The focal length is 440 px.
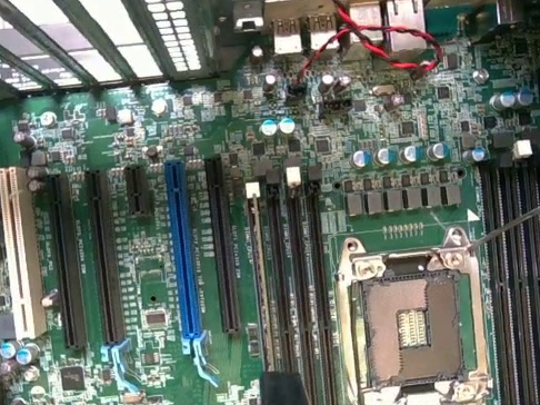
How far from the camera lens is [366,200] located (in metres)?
0.231

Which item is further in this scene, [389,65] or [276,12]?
[389,65]

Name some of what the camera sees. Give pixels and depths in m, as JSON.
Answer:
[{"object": "open CPU socket", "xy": [409, 328], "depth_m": 0.234}, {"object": "ram", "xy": [262, 285], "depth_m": 0.228}]

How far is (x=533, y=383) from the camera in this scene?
0.236 meters

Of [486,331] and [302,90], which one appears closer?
[302,90]

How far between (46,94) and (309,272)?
16.7 centimetres

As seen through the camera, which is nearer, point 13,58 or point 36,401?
point 13,58

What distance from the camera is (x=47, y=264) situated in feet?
0.728

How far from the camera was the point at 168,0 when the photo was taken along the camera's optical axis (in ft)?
0.481

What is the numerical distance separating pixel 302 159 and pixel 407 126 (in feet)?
0.190

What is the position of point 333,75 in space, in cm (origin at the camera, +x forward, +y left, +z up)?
(23.5, -3.3, 6.7)

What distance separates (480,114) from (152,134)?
0.571ft

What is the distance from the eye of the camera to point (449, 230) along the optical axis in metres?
0.236

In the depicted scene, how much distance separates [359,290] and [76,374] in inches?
6.16

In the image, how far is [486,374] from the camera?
0.771 ft

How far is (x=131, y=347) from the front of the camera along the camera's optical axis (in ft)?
0.737

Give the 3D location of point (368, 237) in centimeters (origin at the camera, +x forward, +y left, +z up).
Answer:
(23.4, -5.2, -1.9)

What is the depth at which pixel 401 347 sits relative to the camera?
23.2 centimetres
